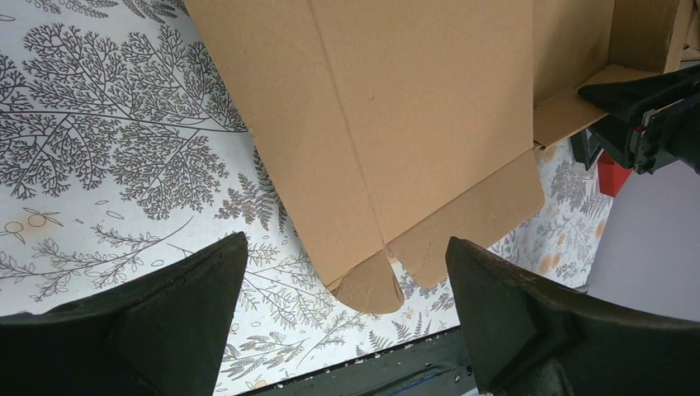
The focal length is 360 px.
- How far left or right of the fingertips is the cardboard at (x=380, y=87), in cm? Digits only. Count right as positive.
= 2.0
- Forward distance along the gripper's pointing direction, fingertips to the cardboard at (x=380, y=87), in cm? Digits only.
= 11.9
